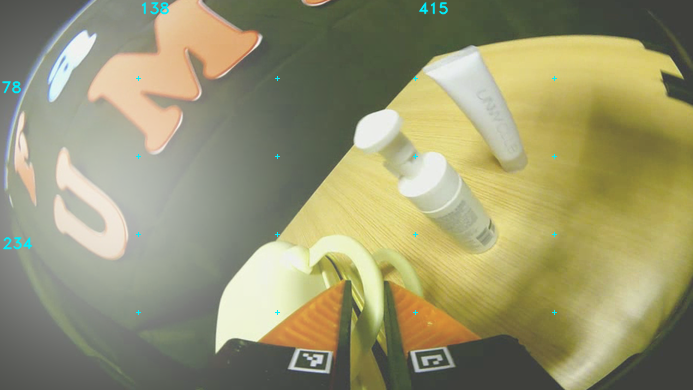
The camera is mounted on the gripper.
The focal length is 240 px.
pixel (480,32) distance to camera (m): 0.67
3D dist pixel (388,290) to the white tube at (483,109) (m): 0.21
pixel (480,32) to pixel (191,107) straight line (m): 1.11
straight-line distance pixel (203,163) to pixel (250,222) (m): 0.24
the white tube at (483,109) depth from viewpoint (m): 0.20
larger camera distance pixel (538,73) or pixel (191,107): pixel (191,107)
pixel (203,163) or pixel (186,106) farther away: pixel (203,163)
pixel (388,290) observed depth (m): 0.13
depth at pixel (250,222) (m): 0.66
